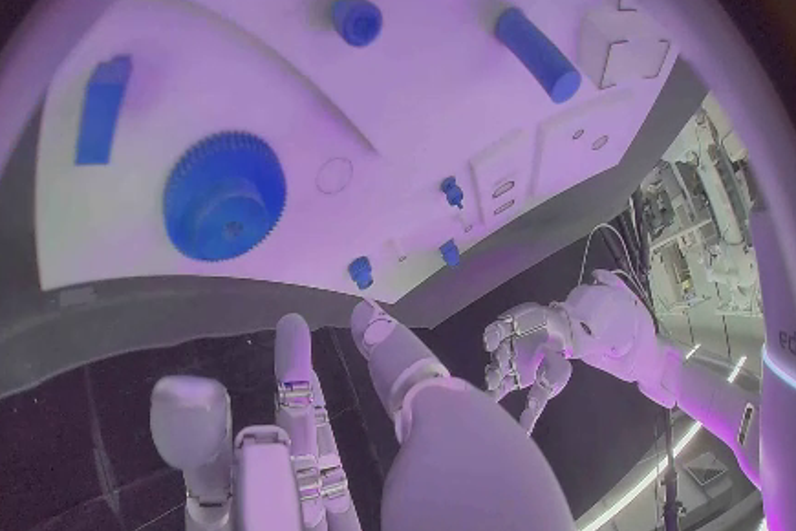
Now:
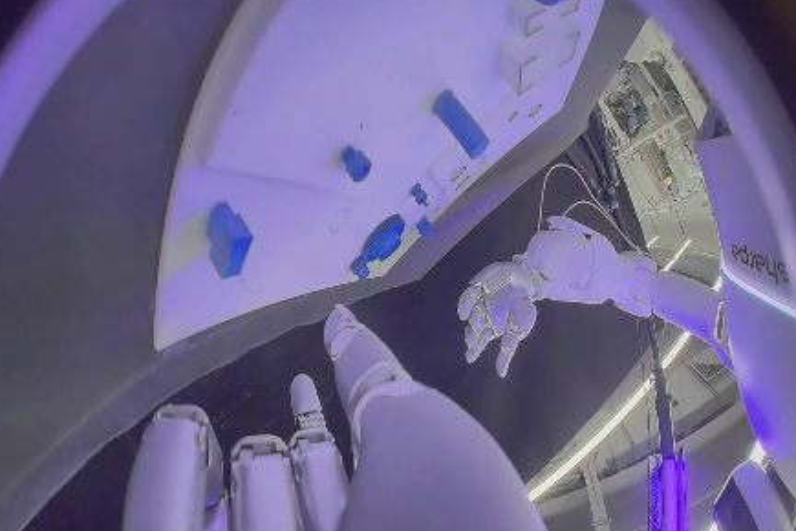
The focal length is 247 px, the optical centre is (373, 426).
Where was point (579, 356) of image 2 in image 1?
[584, 445]
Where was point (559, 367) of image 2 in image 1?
[562, 453]
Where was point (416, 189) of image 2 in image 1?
[449, 183]
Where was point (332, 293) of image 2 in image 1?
[320, 298]
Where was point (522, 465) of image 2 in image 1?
out of view
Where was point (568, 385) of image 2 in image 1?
[568, 473]
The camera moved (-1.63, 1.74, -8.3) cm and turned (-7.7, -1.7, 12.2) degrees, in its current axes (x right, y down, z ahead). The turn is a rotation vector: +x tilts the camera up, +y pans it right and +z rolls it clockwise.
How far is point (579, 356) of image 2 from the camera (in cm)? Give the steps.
Same point in image 1: (584, 445)
Lens distortion: too large to triangulate
Estimated depth ≈ 97.1 cm
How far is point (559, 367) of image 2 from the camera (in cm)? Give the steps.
Same point in image 1: (562, 453)
Lens distortion: too large to triangulate
Estimated depth ≈ 100.5 cm
